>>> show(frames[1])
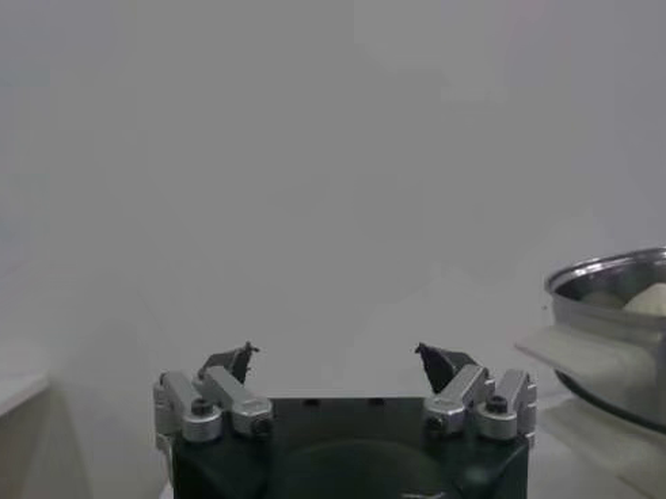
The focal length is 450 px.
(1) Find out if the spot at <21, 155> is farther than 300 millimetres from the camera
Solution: Yes
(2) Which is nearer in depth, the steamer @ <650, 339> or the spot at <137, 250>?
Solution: The steamer @ <650, 339>
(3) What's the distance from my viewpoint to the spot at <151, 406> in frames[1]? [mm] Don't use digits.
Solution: Six hundred thirty-four millimetres
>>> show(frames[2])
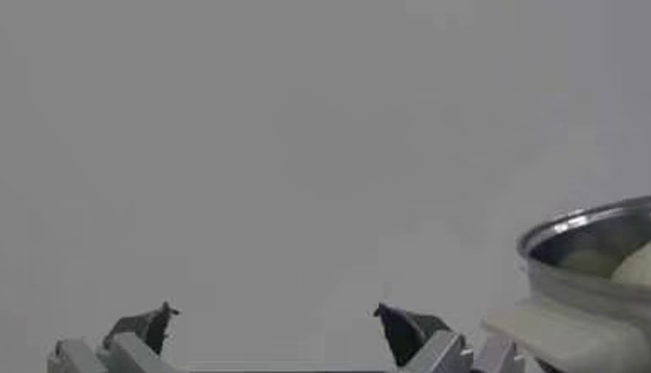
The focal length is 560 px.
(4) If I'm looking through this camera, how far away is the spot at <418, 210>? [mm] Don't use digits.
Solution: Six hundred fifty-five millimetres
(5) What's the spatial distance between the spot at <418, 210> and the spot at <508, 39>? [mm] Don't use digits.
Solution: Two hundred twelve millimetres
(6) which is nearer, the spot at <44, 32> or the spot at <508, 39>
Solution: The spot at <44, 32>
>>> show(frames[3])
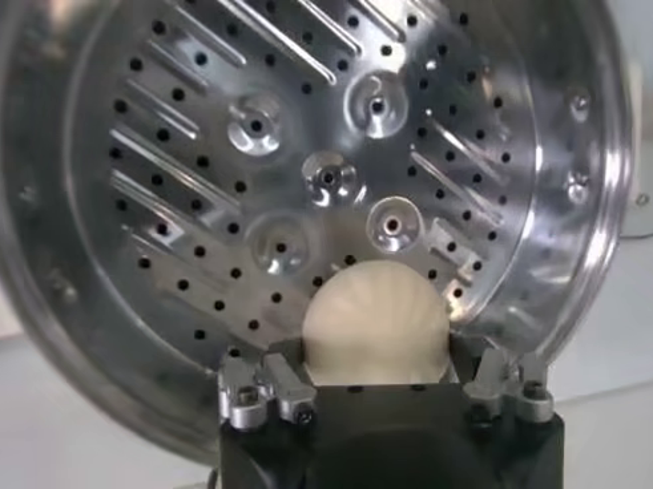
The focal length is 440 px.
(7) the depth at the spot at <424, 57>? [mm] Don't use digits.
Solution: Two hundred fifty-nine millimetres
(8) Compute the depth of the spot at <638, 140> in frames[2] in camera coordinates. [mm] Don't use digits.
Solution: Six hundred ninety-four millimetres
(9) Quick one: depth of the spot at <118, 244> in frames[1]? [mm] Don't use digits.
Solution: Five hundred ninety-eight millimetres
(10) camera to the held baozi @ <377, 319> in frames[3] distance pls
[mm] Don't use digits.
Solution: Two hundred twenty-five millimetres
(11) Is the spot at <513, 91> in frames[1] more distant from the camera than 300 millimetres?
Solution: Yes
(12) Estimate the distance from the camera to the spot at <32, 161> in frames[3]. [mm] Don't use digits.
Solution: Two hundred eleven millimetres
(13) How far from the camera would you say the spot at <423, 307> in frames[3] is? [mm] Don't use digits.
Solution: Two hundred twenty-seven millimetres
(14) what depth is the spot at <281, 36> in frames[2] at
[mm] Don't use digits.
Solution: Six hundred two millimetres
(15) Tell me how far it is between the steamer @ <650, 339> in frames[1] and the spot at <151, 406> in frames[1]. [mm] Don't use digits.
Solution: Six hundred six millimetres
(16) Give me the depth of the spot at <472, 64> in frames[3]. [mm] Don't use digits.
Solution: Two hundred sixty-two millimetres
